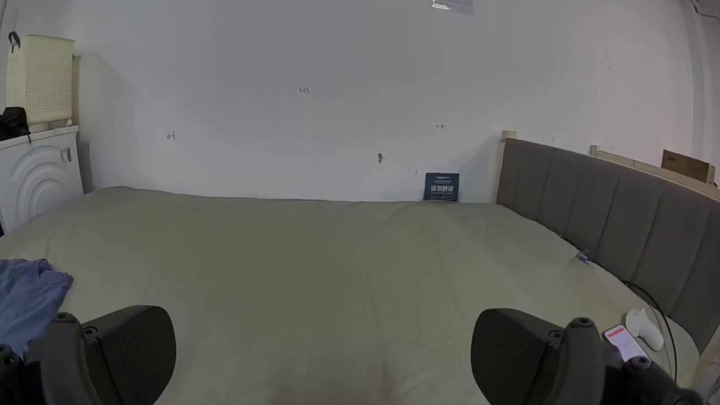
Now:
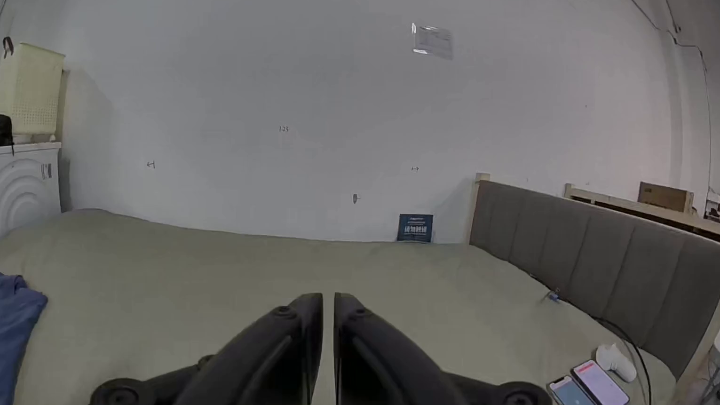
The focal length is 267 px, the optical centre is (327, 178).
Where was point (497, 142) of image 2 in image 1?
[522, 100]
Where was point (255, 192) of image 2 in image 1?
[278, 156]
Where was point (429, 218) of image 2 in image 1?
[455, 176]
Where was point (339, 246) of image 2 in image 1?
[366, 207]
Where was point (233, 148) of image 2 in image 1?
[253, 114]
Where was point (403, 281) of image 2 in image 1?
[433, 240]
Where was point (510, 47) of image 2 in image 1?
[530, 3]
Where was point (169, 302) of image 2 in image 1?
[196, 270]
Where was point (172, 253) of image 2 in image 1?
[197, 222]
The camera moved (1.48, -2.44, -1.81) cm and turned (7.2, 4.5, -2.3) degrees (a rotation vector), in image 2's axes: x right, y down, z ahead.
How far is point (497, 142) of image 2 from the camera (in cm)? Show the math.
Same point in image 1: (522, 100)
Lens distortion: too large to triangulate
Depth by eye ≈ 120.8 cm
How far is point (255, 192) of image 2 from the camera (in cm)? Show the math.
Same point in image 1: (278, 156)
Lens distortion: small
With the camera's turn undone = (278, 156) rotated by (-7.2, -4.5, 2.3) degrees = (256, 187)
Parallax in y = 187 - 192 = -5 px, too small to triangulate
Depth by eye ≈ 113.8 cm
